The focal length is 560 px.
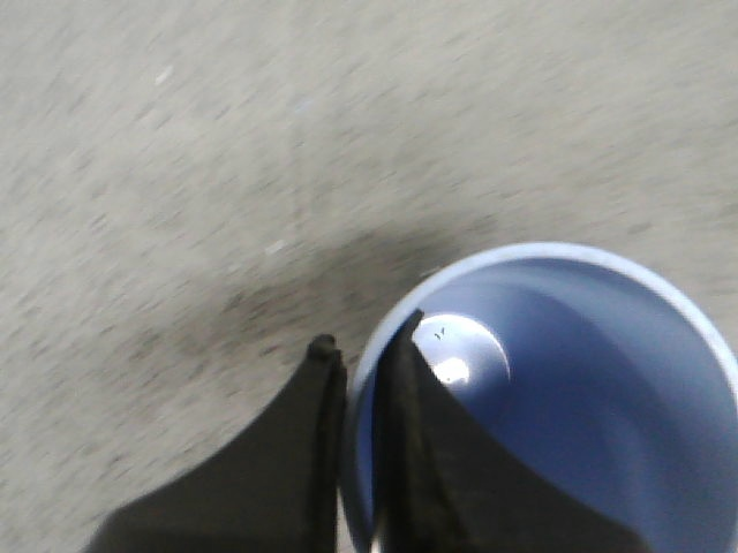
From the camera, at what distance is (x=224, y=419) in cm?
22.1

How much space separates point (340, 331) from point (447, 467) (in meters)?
0.157

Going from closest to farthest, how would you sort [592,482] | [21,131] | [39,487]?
1. [592,482]
2. [39,487]
3. [21,131]

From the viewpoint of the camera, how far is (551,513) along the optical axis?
0.211 feet

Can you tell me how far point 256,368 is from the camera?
0.737 ft

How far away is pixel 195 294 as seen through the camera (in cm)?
22.9

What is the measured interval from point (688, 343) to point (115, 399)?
0.645 ft

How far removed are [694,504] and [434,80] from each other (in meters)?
0.188

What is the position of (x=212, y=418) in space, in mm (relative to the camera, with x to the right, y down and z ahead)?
(-61, 65, 220)

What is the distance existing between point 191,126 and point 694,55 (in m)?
0.227

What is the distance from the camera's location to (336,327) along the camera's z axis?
9.02 inches

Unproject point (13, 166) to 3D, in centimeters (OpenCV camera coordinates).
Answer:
(-14.7, -3.5, 23.5)

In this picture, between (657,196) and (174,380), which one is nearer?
(174,380)

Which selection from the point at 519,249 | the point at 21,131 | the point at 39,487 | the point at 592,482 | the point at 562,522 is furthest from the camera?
the point at 21,131

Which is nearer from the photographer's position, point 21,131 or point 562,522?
point 562,522

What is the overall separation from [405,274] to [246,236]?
0.068 meters

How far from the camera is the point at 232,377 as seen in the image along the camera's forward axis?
224mm

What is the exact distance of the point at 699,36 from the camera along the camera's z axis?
260 mm

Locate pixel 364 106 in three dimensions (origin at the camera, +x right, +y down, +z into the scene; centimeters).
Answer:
(-0.2, -6.3, 24.7)

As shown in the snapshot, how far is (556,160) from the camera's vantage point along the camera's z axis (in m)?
0.247

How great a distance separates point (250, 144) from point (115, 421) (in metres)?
0.122

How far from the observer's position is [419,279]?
0.769 feet

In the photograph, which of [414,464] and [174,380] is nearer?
[414,464]
